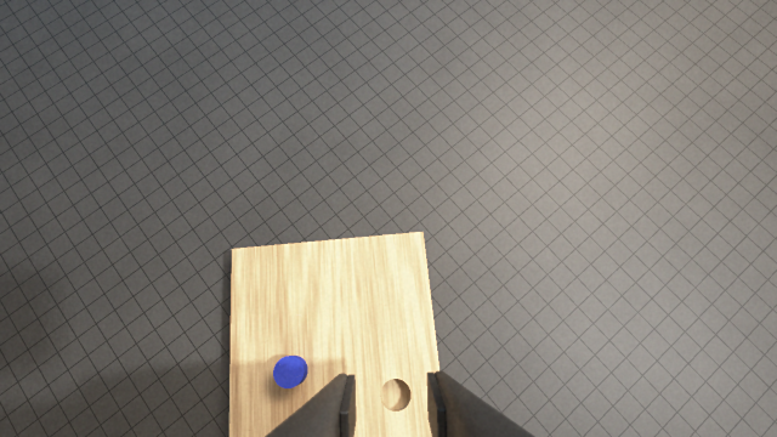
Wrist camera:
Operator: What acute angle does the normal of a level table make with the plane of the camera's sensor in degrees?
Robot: 74
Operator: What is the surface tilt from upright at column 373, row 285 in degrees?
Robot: 90
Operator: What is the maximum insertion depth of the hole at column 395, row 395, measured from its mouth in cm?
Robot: 0.7
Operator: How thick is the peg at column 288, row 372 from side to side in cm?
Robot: 1.3
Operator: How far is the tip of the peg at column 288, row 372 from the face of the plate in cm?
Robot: 0.9
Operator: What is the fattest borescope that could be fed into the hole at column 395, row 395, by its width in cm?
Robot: 1.3
